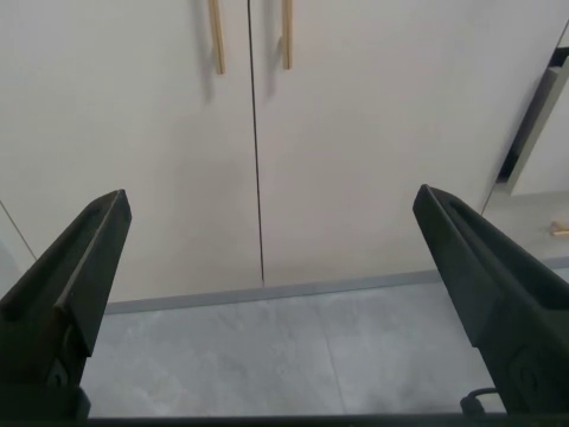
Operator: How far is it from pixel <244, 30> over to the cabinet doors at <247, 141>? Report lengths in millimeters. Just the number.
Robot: 149
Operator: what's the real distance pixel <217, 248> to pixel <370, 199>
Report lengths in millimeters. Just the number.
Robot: 273
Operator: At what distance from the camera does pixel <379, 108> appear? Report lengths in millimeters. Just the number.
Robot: 550
